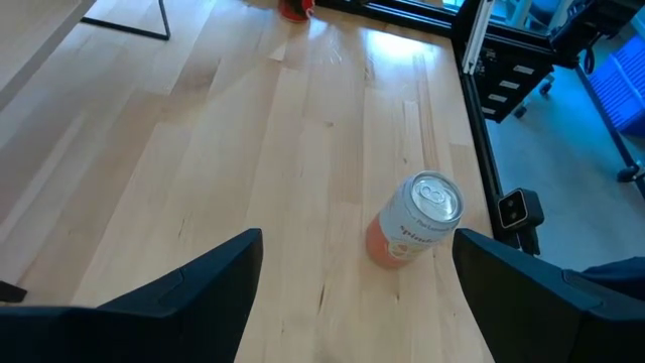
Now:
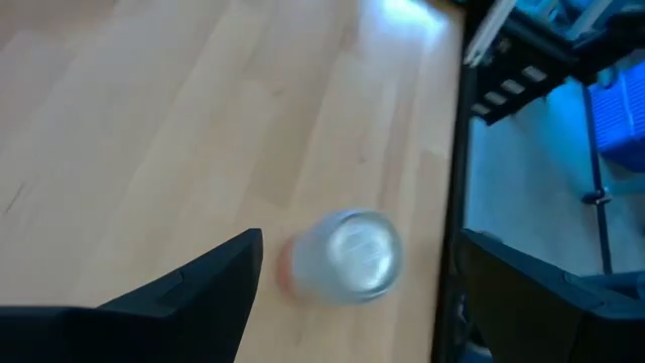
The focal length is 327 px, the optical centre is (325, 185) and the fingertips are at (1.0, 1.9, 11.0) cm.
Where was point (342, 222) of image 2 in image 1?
[412, 183]
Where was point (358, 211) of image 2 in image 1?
[420, 172]
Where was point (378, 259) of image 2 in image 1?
[445, 201]
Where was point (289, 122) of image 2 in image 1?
[344, 144]
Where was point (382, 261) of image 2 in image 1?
[448, 202]
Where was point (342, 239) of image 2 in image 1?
[417, 193]
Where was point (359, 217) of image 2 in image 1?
[423, 176]
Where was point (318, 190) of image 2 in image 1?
[378, 187]
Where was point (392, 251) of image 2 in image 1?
[452, 195]
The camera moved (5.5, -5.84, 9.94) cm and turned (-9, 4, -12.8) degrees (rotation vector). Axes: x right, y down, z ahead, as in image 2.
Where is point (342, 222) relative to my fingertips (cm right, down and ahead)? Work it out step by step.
Match in image 1: (412, 183)
Lens distortion: small
Without the rotation = (412, 183) rotated by (9, -4, 12.8) degrees = (393, 149)
Parallax in y = 149 - 222 = -73 px
Pixels from centre = 149 - 185 = -36 px
Depth = (focal length * move down - pixels from centre * move ahead) / parallax = (327 * (-5.84) - (-36) * 9.94) / (-73) = (-1909.68 - (-357.84)) / (-73) = -1551.84 / (-73) = 21.3 cm
Right of the camera = (x - centre x) * depth / focal length = (342 - 325) * 21.3 / 327 = 1.1 cm
Down from the camera = (y - centre y) * depth / focal length = (222 - 185) * 21.3 / 327 = 2.4 cm
From the fingertips = (right, down, depth) - fingertips = (1.1, 2.4, 21.3) - (1.0, 1.9, 11.0) = (0.1, 0.5, 10.3) cm
Between the fingers? no
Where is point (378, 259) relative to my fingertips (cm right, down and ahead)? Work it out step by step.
Match in image 1: (445, 201)
Lens distortion: small
Without the rotation = (445, 201) rotated by (9, -4, 12.8) degrees = (419, 173)
Parallax in y = 173 - 259 = -86 px
Pixels from centre = 173 - 185 = -12 px
Depth = (focal length * move down - pixels from centre * move ahead) / parallax = (327 * (-5.84) - (-12) * 9.94) / (-86) = (-1909.68 - (-119.28)) / (-86) = -1790.4 / (-86) = 20.8 cm
Right of the camera = (x - centre x) * depth / focal length = (378 - 325) * 20.8 / 327 = 3.4 cm
Down from the camera = (y - centre y) * depth / focal length = (259 - 185) * 20.8 / 327 = 4.7 cm
From the fingertips = (right, down, depth) - fingertips = (3.4, 4.7, 20.8) - (1.0, 1.9, 11.0) = (2.4, 2.8, 9.8) cm
Between the fingers? no
